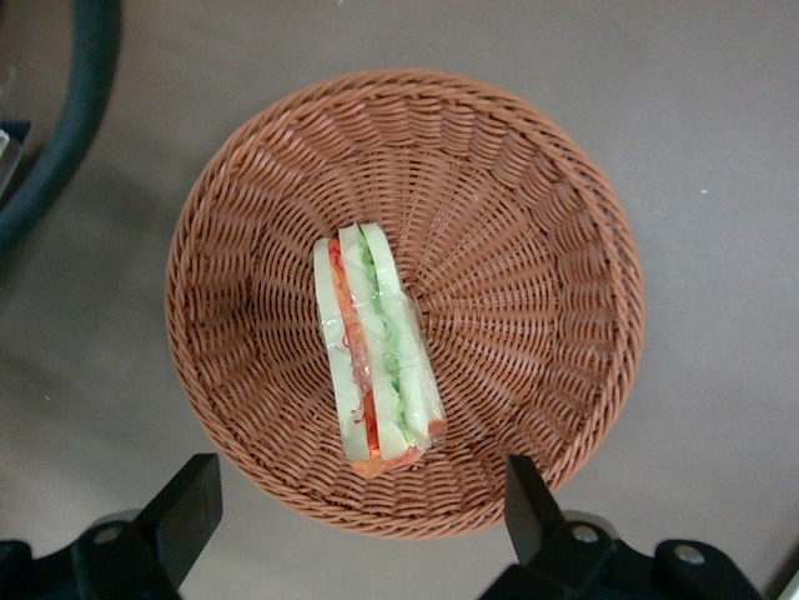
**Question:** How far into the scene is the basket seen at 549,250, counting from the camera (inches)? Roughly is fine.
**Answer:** Approximately 12 inches

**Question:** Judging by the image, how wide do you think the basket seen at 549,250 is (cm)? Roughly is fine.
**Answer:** Approximately 29 centimeters

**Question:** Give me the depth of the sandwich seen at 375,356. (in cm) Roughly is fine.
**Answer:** Approximately 26 centimeters

